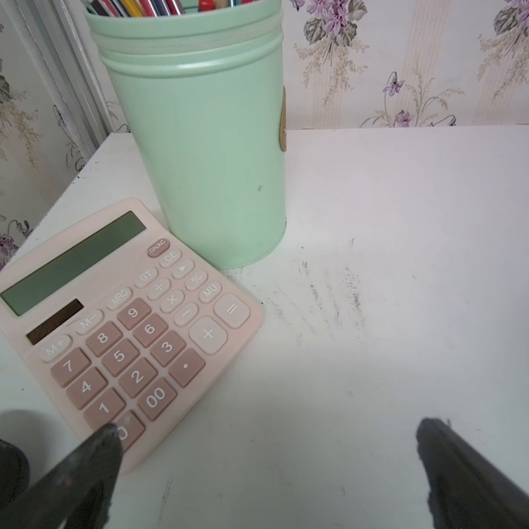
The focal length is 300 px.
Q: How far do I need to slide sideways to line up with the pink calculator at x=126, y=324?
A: left 9.1 cm
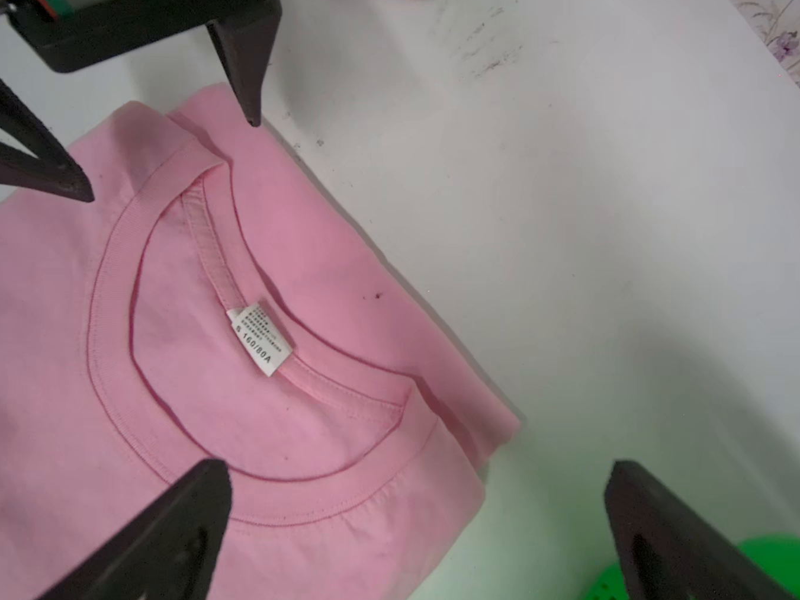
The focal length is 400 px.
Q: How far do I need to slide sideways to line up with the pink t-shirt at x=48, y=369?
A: left 17.5 cm
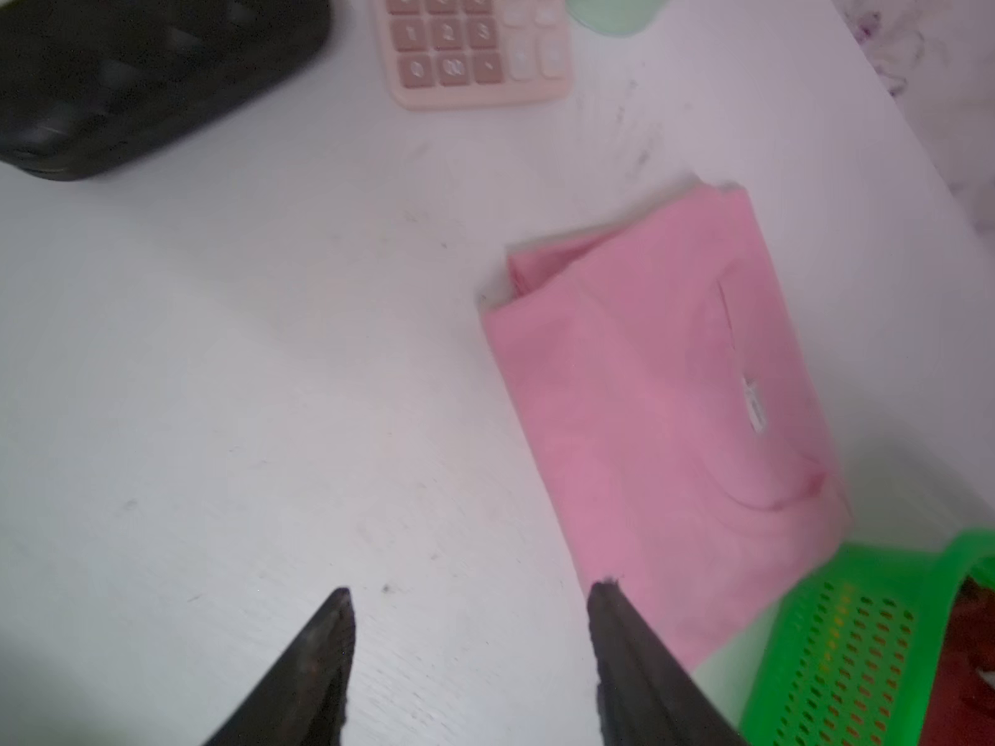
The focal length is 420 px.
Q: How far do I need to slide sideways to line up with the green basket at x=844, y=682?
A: right 21.7 cm
